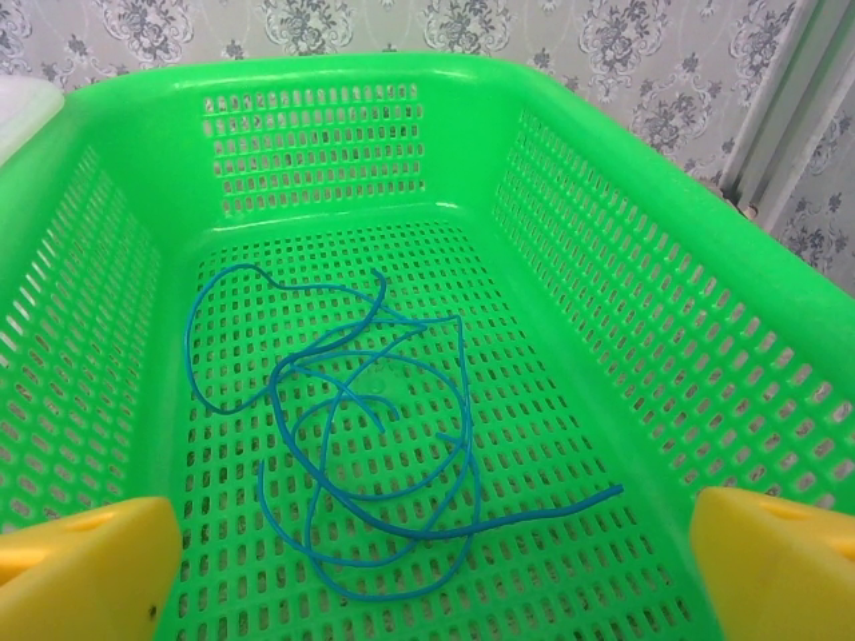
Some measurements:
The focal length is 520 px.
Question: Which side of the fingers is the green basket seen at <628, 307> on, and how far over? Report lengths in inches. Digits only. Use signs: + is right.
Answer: +3.4

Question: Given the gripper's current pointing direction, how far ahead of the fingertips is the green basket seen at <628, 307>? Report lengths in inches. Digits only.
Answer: 5.4

